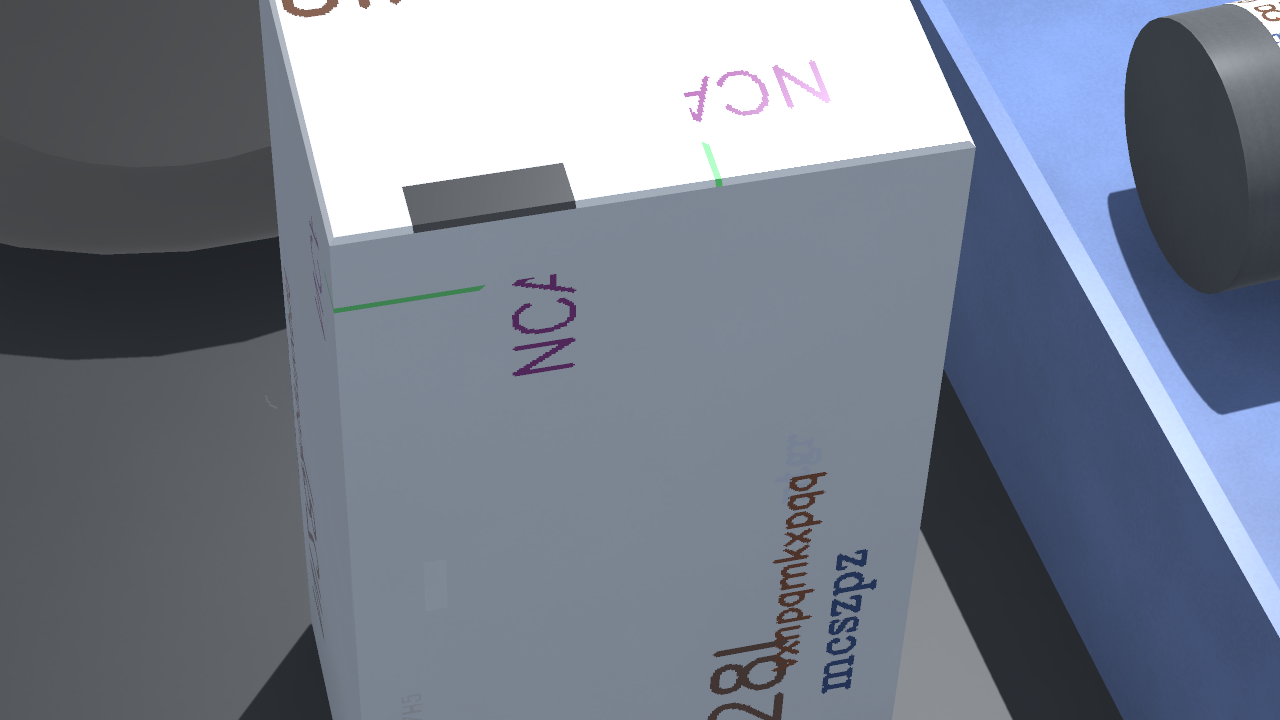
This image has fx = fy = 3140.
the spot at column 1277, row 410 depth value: 65.3 centimetres
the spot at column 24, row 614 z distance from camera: 61.2 centimetres
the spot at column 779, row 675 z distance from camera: 54.4 centimetres
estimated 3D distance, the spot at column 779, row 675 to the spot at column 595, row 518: 6.2 centimetres
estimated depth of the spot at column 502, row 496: 49.0 centimetres
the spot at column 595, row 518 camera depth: 49.9 centimetres
